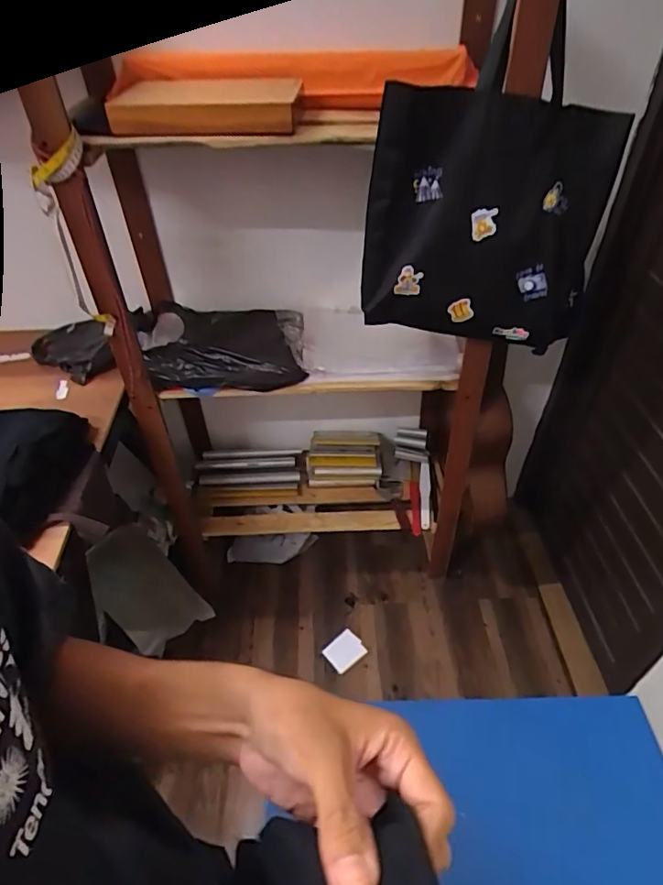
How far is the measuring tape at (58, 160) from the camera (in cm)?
84.2
